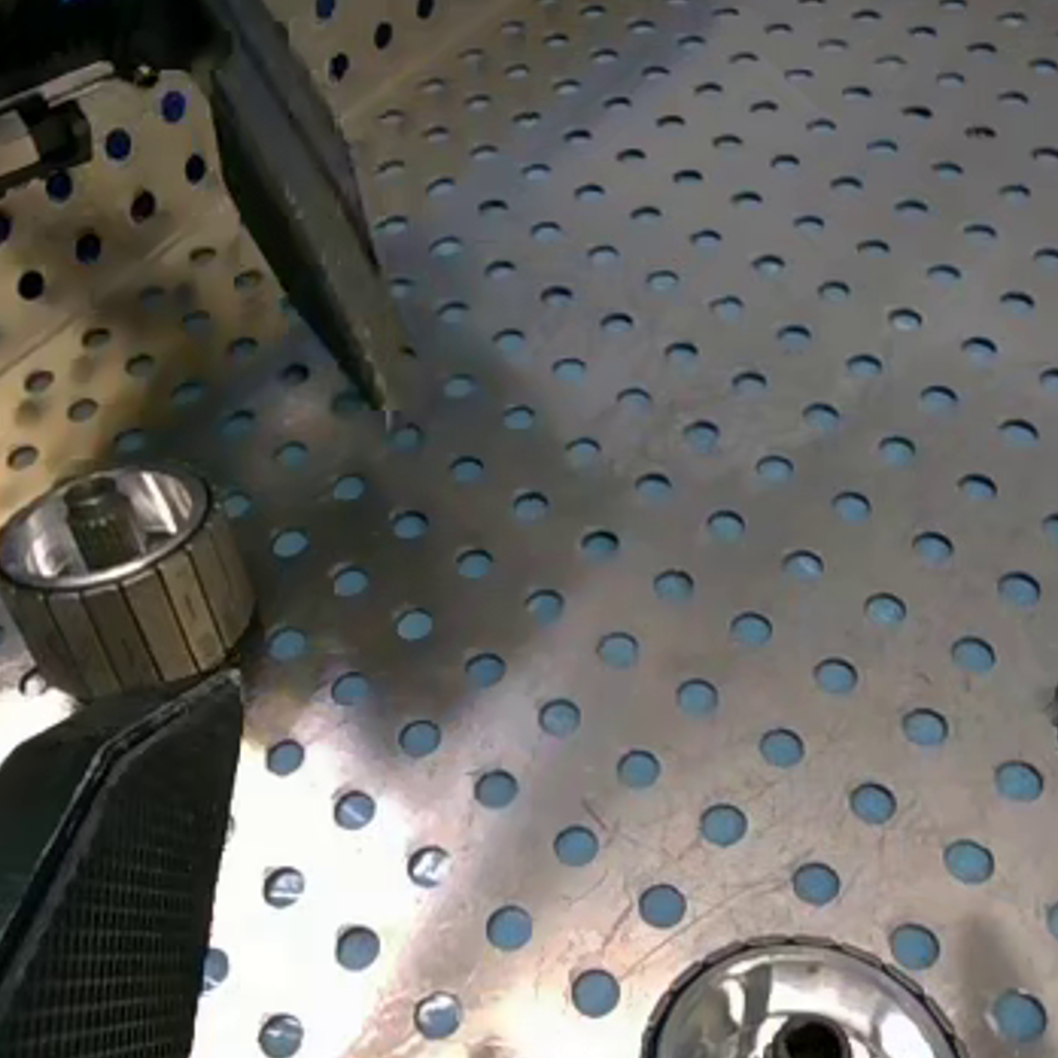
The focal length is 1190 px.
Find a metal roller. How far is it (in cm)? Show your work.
Location: (123, 582)
Edges: (13, 616), (232, 543)
Apparent size = sqrt((232 - 13)^2 + (616 - 543)^2) = 231 px
Real size: about 3.5 cm
Distance from the camera = focal length * real size / apparent size = 1190 * 3.5 / 231 = 18.0 cm
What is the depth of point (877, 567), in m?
0.201
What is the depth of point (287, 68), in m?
0.186
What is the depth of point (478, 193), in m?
0.271
